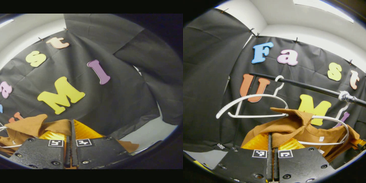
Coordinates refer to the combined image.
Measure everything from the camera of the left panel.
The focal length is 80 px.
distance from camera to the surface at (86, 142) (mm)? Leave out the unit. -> 68
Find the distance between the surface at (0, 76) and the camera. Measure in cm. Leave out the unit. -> 40
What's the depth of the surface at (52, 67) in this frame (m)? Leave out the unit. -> 0.59
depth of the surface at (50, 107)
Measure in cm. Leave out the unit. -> 58
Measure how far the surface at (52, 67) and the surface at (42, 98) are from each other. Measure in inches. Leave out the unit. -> 12
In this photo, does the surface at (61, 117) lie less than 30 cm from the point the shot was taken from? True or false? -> false
